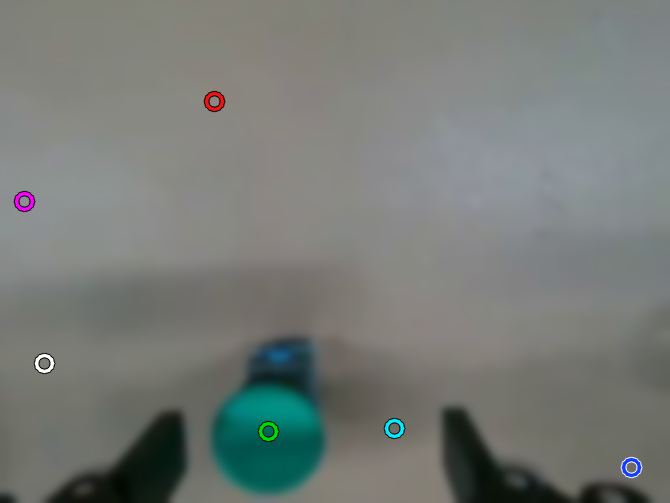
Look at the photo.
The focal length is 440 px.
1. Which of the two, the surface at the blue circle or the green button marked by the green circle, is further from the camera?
Of the surface at the blue circle and the green button marked by the green circle, the more distant from the viewpoint is the surface at the blue circle.
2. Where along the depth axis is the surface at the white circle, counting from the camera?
The distance from the camera to the surface at the white circle comes out to 22.5cm.
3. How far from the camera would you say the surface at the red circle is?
The depth of the surface at the red circle is 21.9cm.
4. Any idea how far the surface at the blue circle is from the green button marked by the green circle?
Straight-line distance, the surface at the blue circle to the green button marked by the green circle: 19.6cm.
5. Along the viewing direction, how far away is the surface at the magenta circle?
The camera depth at the surface at the magenta circle is 22.3cm.
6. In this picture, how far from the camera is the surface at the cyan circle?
Relative to the camera, the surface at the cyan circle sits at a depth of 22.3cm.
